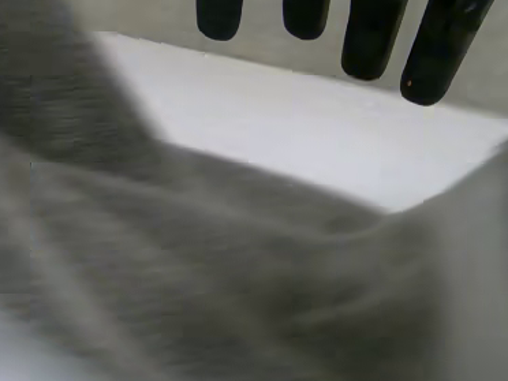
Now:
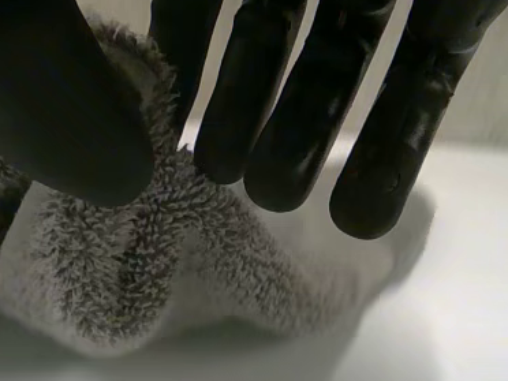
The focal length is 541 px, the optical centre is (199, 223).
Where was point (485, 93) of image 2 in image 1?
out of view
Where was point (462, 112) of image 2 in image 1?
out of view
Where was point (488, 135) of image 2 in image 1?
out of view
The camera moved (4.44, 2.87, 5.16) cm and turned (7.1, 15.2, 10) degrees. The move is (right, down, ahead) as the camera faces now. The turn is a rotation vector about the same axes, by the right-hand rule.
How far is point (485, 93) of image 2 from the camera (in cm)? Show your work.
Same point in image 1: out of view, so can't triangulate
Estimated depth ≈ 58.4 cm
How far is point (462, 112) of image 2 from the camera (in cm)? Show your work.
Same point in image 1: out of view, so can't triangulate
Estimated depth ≈ 59.7 cm
